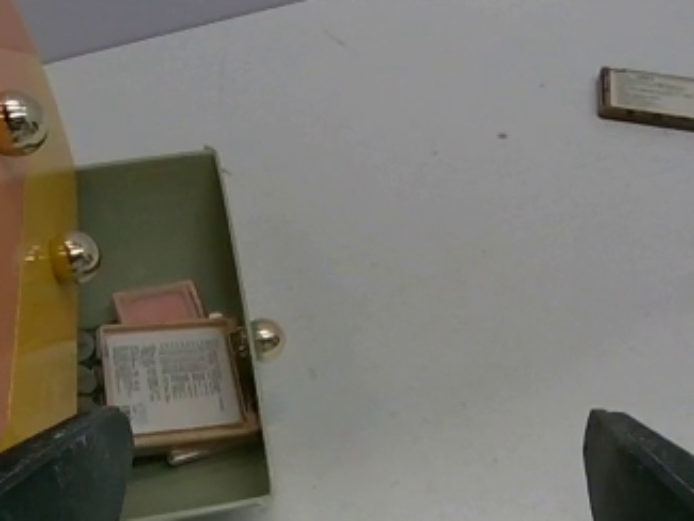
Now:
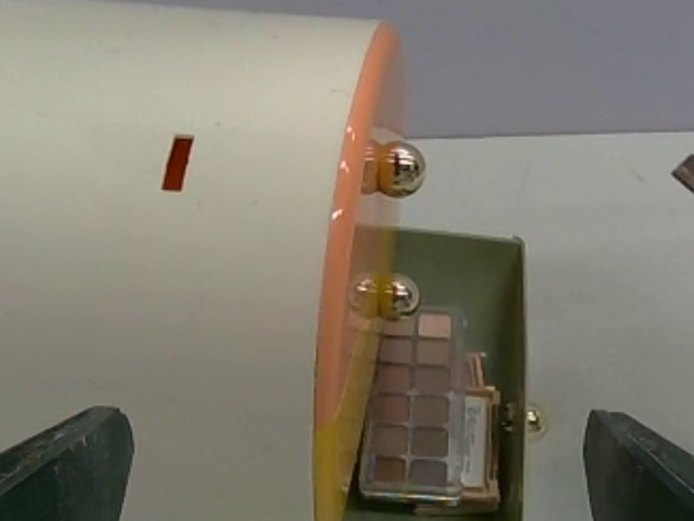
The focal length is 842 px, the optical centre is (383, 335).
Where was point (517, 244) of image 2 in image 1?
[210, 154]
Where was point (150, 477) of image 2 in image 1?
out of view
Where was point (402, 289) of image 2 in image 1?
[75, 247]
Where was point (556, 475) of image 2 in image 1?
[313, 378]
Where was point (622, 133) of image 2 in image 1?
out of view
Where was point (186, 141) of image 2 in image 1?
out of view
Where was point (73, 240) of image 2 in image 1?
out of view
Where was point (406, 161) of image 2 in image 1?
[19, 113]
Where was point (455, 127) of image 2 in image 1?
[136, 28]
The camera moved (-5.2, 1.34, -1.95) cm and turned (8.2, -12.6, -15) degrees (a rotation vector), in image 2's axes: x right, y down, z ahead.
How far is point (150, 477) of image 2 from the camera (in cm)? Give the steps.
In image 1: out of view, so can't triangulate
Depth by eye ≈ 32.8 cm
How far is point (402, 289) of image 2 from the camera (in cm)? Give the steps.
In image 1: (75, 247)
Lens distortion: small
Without the rotation = (75, 247) rotated by (-8.2, 12.6, 15) degrees = (288, 320)
Disparity in x = 288 − 402 = -114 px
Pixels from centre = 288 − 383 = -95 px
Depth = (focal length × move right − pixels from centre × move ahead) ÷ disparity = (842 × (-5.2) − (-95) × (-1.95)) ÷ (-114) = (-4378.4 − 185.25) ÷ (-114) = -4563.65 ÷ (-114) = 40.0 cm
